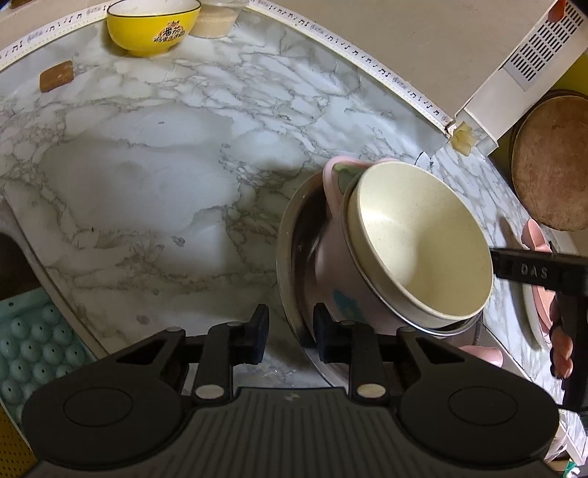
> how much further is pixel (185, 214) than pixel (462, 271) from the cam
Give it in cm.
4.6 cm
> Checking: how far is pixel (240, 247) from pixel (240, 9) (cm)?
39.6 cm
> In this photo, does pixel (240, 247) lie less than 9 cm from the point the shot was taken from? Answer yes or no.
no
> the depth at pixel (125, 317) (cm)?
15.3 cm
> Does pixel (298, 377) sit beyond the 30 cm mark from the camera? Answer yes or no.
no
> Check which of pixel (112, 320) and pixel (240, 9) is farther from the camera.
pixel (240, 9)
